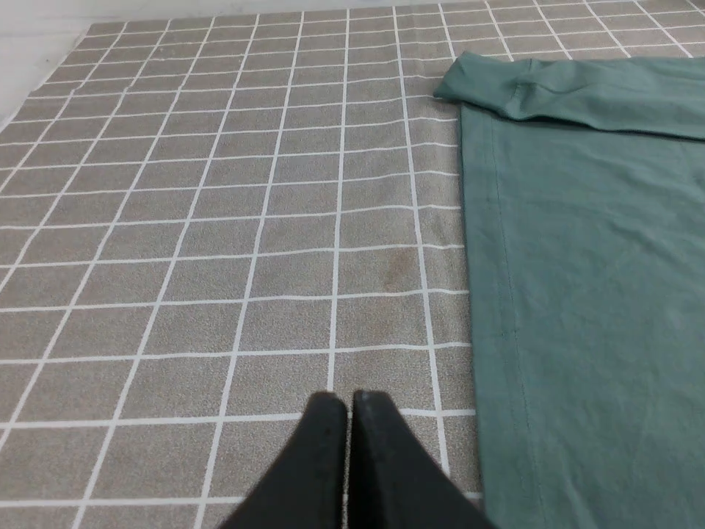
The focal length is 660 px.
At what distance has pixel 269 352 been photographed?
0.32 metres

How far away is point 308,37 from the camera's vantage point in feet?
2.14

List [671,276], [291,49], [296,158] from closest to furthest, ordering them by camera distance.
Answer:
[671,276] → [296,158] → [291,49]

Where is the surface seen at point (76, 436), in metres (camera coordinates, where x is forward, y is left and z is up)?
(0.289, 0.121, -0.076)

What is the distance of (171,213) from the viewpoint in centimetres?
42.4

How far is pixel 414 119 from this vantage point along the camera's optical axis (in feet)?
1.65

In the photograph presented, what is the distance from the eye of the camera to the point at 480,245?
14.74 inches

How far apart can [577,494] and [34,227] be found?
35.0cm

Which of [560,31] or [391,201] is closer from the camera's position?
[391,201]

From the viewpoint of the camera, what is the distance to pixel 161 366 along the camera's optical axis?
31.9 cm

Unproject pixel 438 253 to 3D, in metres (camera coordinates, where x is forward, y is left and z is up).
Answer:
(0.373, -0.048, 0.006)

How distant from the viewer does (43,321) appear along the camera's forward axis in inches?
13.77

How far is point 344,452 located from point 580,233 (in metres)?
0.31

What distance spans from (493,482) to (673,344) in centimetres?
11.6

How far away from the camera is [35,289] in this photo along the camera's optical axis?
0.37 m

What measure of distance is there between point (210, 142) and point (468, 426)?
0.31m

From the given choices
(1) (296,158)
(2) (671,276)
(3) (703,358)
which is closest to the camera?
(3) (703,358)

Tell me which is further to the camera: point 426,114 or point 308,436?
point 426,114

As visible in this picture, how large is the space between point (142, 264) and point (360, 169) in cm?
15.9

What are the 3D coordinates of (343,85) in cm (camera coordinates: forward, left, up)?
(56.1, 0.8, 15.1)

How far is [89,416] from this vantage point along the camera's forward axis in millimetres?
298

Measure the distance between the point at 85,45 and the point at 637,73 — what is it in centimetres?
51.8

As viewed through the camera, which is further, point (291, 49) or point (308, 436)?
point (291, 49)
